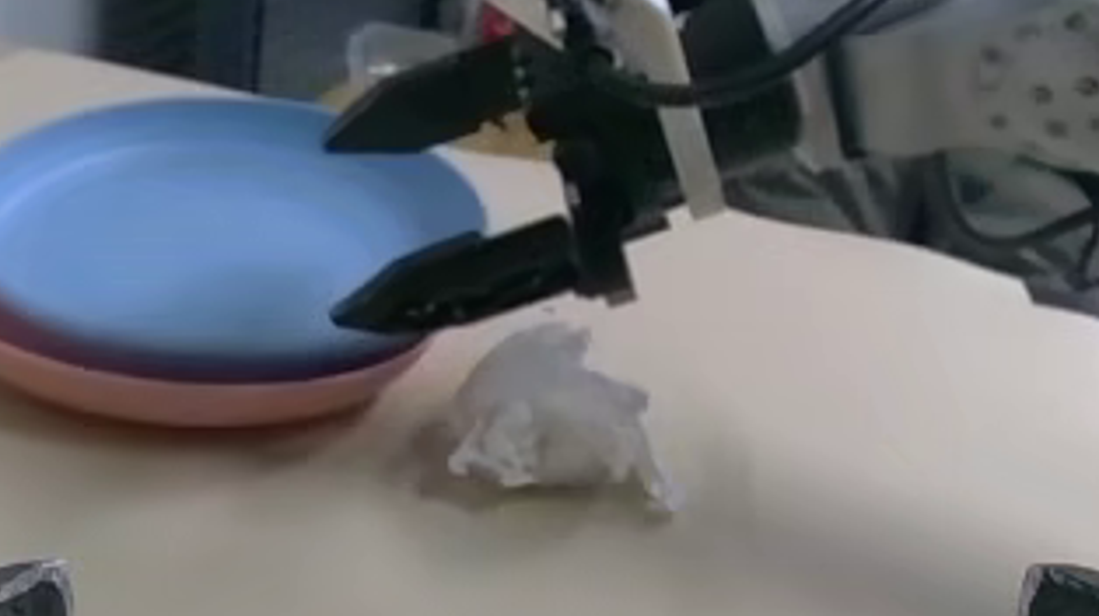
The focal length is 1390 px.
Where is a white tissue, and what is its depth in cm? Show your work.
Location: (540, 421)
Edges: (458, 395), (642, 420)
Size in pixels = √((642 - 458)² + (420 - 395)²) = 186 px
Actual size ≈ 5.9 cm
Distance = focal length · actual size / size in pixels = 1390 · 5.9 / 186 = 44.1 cm
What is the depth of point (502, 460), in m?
0.427
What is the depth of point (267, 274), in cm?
49.9
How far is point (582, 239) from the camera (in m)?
0.403
